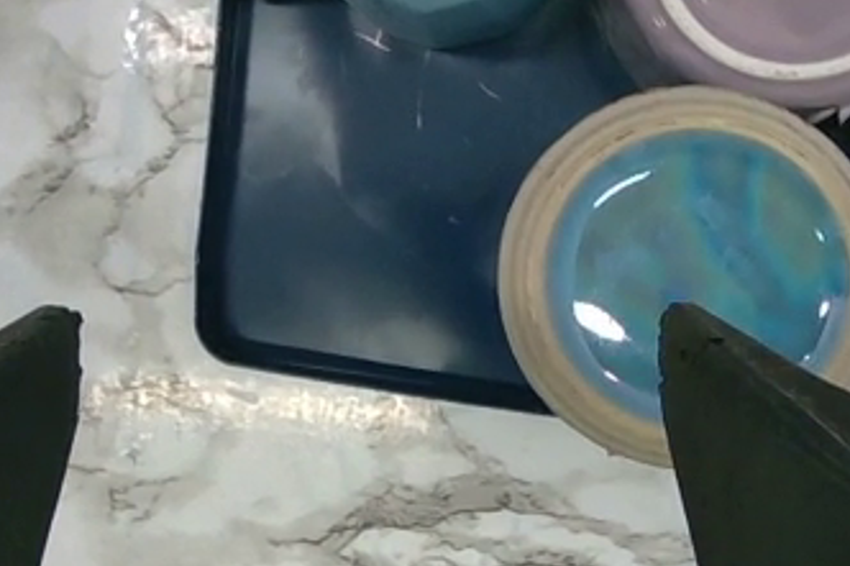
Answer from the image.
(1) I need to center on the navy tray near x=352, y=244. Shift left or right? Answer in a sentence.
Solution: With respect to the fingers, the navy tray near x=352, y=244 is located on the left.
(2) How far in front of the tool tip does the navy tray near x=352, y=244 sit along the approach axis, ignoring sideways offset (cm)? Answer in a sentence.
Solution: Moving straight along its axis, the tool tip reaches the level of the navy tray near x=352, y=244 after 12.8 cm.
